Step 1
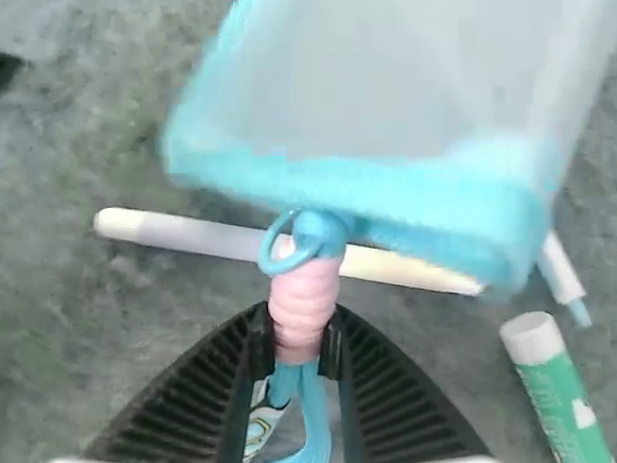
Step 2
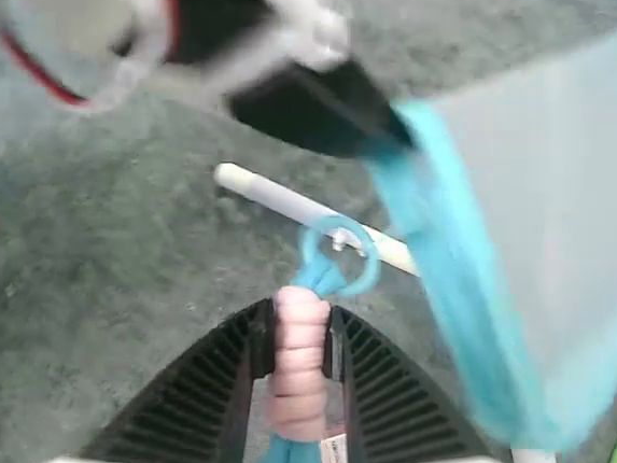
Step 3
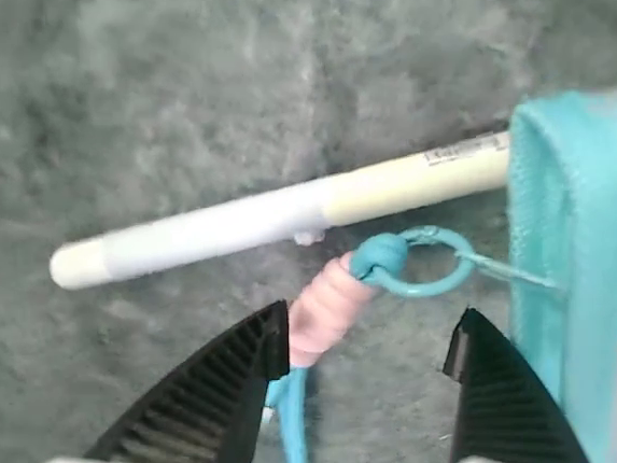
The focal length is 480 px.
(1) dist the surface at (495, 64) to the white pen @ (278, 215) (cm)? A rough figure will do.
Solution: approx. 6 cm
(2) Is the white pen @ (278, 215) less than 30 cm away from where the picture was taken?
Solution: yes
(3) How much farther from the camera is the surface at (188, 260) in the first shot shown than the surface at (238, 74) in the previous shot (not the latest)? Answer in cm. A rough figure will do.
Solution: 8 cm
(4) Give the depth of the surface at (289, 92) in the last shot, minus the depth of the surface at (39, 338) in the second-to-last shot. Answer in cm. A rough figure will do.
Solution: -11 cm
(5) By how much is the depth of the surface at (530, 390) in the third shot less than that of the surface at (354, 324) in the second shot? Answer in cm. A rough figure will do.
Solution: 3 cm
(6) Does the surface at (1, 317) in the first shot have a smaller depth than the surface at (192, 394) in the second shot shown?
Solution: no
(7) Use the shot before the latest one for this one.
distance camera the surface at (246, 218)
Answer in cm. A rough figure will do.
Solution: approx. 23 cm
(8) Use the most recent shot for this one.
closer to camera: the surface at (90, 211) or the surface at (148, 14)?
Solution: the surface at (148, 14)
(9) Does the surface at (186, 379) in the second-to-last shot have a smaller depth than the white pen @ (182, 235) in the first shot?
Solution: yes
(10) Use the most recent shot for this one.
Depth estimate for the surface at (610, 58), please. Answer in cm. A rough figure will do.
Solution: approx. 10 cm
